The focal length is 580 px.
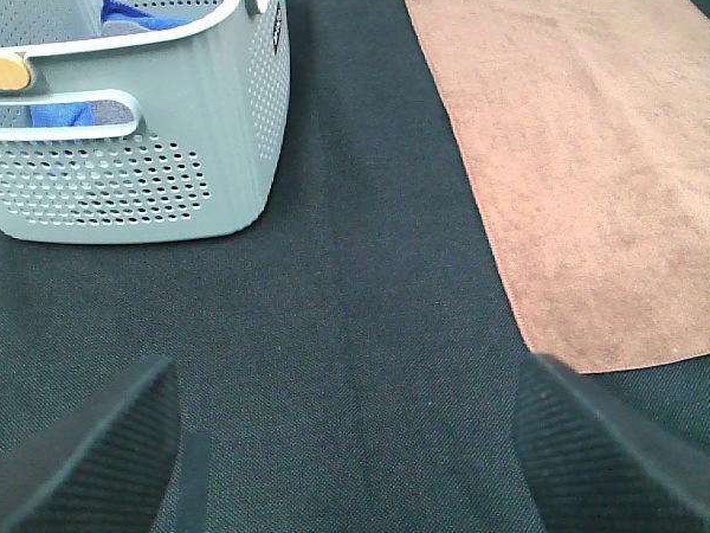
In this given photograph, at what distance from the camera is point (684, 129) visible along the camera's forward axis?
1.768ft

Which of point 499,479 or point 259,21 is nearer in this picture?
point 499,479

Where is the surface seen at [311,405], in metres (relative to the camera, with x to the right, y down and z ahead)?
(-0.028, 0.090, 0.383)

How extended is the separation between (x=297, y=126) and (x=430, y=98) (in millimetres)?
136

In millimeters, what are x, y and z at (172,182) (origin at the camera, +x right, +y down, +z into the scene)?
(-133, -61, 421)

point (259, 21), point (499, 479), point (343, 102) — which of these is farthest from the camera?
point (343, 102)

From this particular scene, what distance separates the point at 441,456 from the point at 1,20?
509mm

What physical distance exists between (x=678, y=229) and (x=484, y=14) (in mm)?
352

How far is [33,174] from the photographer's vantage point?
1.336 feet

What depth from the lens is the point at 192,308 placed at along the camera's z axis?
0.433 m

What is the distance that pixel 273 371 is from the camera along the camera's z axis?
0.399 metres

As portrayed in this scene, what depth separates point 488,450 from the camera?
362 mm

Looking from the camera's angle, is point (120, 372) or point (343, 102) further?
point (343, 102)

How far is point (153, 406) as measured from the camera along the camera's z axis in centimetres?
10.5

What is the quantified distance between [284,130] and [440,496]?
0.355 m

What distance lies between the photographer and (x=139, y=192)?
425 mm

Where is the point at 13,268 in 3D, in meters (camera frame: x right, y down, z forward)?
(-0.269, 0.001, 0.461)

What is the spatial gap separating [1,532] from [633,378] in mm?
395

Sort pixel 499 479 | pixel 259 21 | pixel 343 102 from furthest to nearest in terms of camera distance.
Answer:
pixel 343 102
pixel 259 21
pixel 499 479

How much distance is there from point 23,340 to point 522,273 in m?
0.367

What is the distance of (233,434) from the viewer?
372 mm

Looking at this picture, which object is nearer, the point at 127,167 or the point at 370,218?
the point at 127,167

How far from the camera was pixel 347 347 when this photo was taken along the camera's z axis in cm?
40.9
